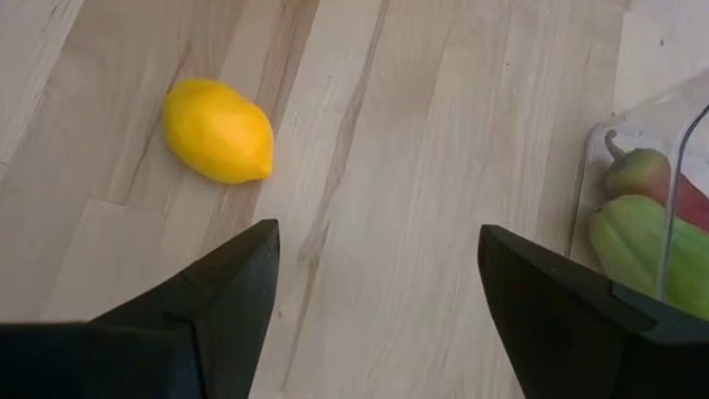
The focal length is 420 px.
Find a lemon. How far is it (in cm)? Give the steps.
Pixel: (219, 129)
Edges: (166, 131), (273, 131)
Apparent span = 273 − 166 = 107 px
Physical span ≈ 5.6 cm
Depth = focal length × physical span ÷ apparent span = 420 × 5.6 ÷ 107 = 22.0 cm
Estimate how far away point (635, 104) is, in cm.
32.6
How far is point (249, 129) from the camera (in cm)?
22.6
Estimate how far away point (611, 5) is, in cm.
34.0
